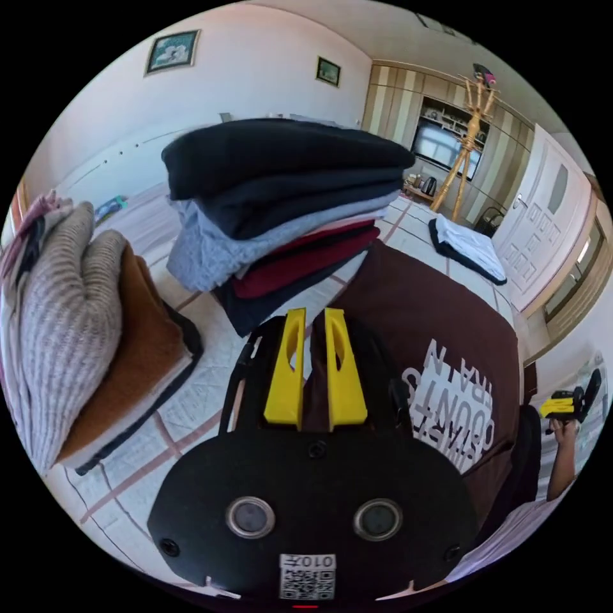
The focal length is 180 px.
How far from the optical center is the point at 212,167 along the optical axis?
82mm

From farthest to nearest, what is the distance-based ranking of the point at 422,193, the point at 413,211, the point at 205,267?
the point at 422,193
the point at 413,211
the point at 205,267

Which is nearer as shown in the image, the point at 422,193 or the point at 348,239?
the point at 348,239

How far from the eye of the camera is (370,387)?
0.071m

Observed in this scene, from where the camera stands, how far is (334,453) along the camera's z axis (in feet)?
0.149

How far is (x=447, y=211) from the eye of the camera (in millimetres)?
2179

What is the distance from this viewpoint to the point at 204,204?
114mm

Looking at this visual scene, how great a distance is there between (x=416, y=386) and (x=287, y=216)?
256mm

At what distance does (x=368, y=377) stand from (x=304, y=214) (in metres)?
0.153

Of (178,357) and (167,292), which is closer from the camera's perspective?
(178,357)

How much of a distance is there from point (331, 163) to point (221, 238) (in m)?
0.123

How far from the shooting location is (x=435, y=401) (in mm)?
191

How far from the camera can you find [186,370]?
0.620 feet

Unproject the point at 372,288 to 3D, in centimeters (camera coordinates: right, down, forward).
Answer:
(11.4, -4.4, 30.6)

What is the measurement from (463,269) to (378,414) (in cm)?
58.0

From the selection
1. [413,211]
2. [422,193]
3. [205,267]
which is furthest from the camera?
[422,193]

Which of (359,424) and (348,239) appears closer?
(359,424)

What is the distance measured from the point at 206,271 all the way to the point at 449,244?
59.1 centimetres

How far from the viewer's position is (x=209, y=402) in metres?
0.184

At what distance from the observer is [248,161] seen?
92mm

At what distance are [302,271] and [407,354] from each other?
0.643 feet

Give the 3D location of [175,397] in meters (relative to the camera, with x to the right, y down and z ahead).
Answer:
(-0.175, 0.110, 0.179)

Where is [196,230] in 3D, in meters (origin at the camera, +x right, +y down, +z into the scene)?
(-0.115, -0.084, 0.150)
